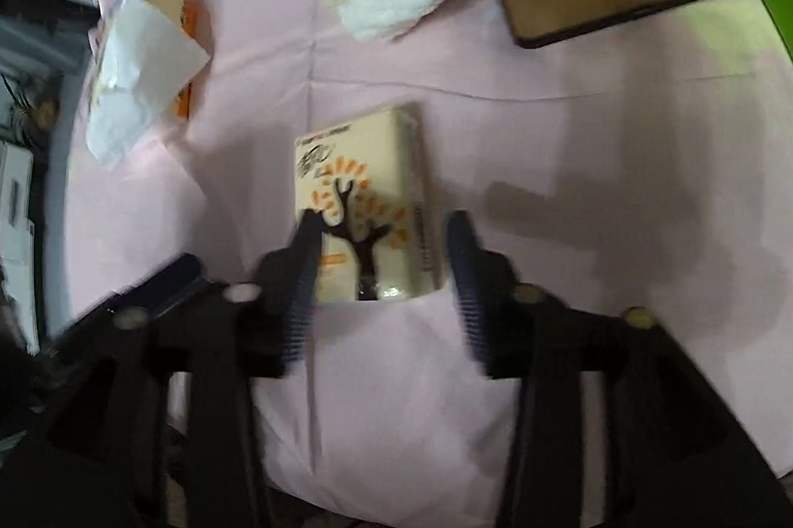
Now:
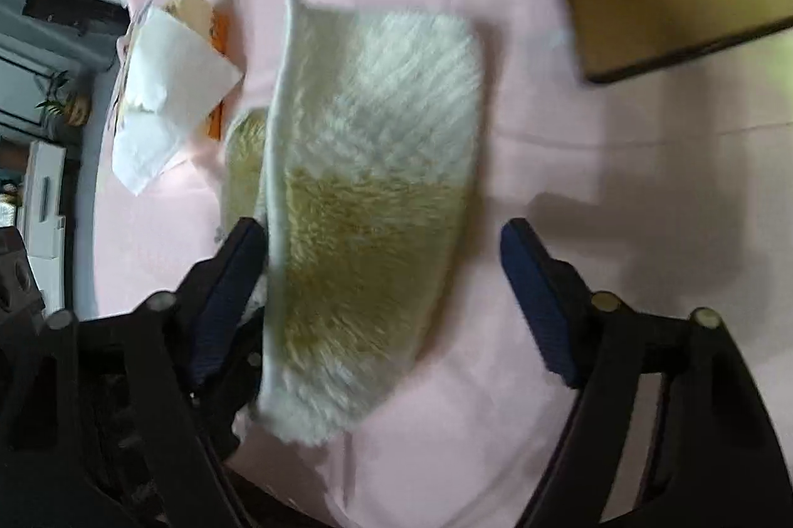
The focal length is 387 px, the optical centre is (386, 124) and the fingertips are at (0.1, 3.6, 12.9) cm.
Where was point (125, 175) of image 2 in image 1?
[99, 151]
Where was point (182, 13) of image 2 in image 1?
[155, 0]
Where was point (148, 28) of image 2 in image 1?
[123, 13]
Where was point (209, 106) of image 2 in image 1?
[179, 86]
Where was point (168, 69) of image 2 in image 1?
[142, 50]
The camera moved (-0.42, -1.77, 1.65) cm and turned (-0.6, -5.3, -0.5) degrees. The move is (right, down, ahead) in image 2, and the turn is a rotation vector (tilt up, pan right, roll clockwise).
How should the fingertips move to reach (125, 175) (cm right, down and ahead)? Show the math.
In image 1: (99, 151)
Lens distortion: too large to triangulate
Depth by eye ≈ 20.1 cm
Right of the camera ≈ -16.5 cm
Down from the camera ≈ 3.3 cm
Offset = (right, down, depth) - fingertips = (-16.5, 3.3, 20.1) - (0.1, 3.6, 12.9) = (-16.6, -0.3, 7.2) cm
Is that point where the fingertips would close? no
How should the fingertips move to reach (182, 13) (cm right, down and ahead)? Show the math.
In image 1: (155, 0)
Lens distortion: too large to triangulate
Depth by eye ≈ 24.5 cm
Right of the camera ≈ -14.9 cm
Down from the camera ≈ -8.1 cm
Offset = (right, down, depth) - fingertips = (-14.9, -8.1, 24.5) - (0.1, 3.6, 12.9) = (-15.0, -11.7, 11.6) cm
Is that point where the fingertips would close? no
